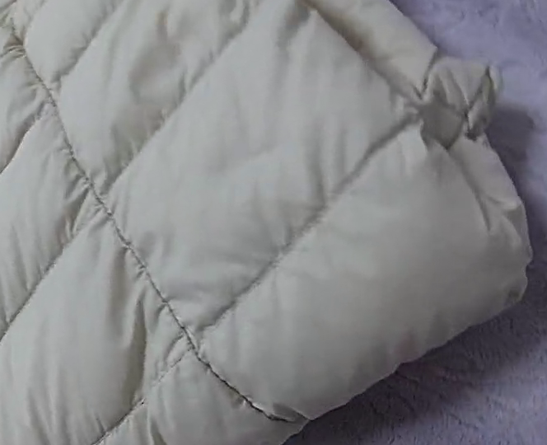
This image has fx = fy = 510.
range offset pixel x=153, y=227 behind pixel x=470, y=249 (inches)	1
pixel x=222, y=430 / pixel x=344, y=115 distance (inches)	3
nearer of pixel x=473, y=65 and pixel x=474, y=233	pixel x=474, y=233
estimated depth of pixel x=222, y=430 (inches)	4
Euclidean pixel x=153, y=227–pixel x=474, y=233 (inches)	3
